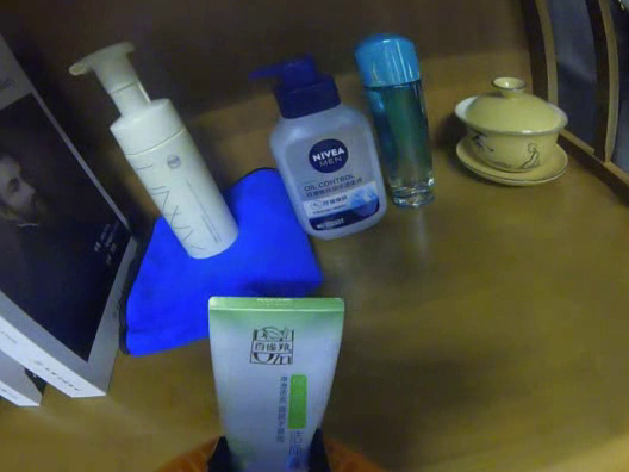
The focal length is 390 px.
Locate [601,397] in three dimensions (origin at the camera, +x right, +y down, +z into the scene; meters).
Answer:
(0.135, 0.077, 0.128)

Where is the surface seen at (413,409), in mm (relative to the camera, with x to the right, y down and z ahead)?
(47, 87, 155)

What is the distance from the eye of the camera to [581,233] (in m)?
0.209

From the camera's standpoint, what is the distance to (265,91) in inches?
11.06

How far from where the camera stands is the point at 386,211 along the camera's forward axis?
269 mm

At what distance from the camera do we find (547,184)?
0.254 meters

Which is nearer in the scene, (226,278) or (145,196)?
(226,278)

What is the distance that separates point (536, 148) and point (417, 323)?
0.520ft

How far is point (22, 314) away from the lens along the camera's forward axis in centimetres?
15.6

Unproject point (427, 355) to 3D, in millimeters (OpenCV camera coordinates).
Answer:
(56, 65, 175)

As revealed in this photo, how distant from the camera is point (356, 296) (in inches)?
8.55

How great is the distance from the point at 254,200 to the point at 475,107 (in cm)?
18.1

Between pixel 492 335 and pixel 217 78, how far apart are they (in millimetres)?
267

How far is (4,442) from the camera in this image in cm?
17.3

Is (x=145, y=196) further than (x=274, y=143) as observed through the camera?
Yes

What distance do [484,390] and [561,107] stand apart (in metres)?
0.272

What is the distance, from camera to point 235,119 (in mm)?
295

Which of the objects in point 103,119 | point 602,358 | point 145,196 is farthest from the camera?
point 145,196

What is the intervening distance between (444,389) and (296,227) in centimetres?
14.5

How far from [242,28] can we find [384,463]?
1.026 ft

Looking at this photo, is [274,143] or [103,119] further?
[103,119]

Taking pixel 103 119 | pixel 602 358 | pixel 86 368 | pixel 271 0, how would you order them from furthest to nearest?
pixel 103 119 > pixel 271 0 > pixel 86 368 > pixel 602 358

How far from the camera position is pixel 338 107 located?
203mm
